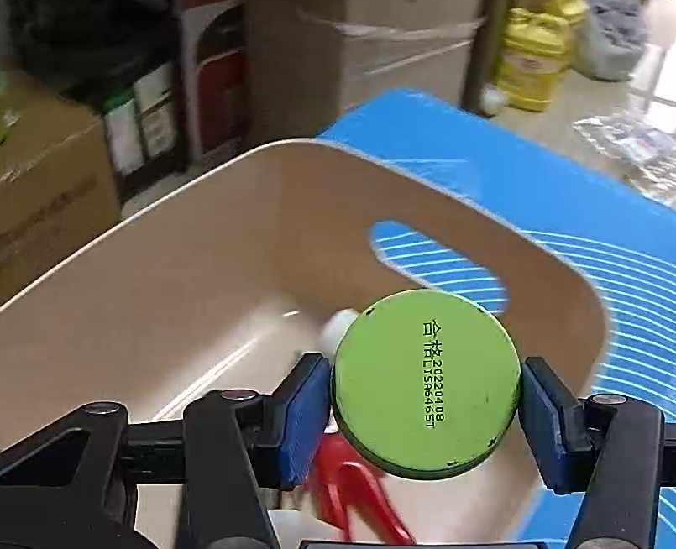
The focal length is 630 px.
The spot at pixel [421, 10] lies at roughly 1004 millimeters from the camera.
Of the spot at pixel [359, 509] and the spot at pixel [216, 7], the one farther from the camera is the spot at pixel [216, 7].
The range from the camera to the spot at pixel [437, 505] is 309 millimeters.
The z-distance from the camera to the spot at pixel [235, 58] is 1135 millimeters.
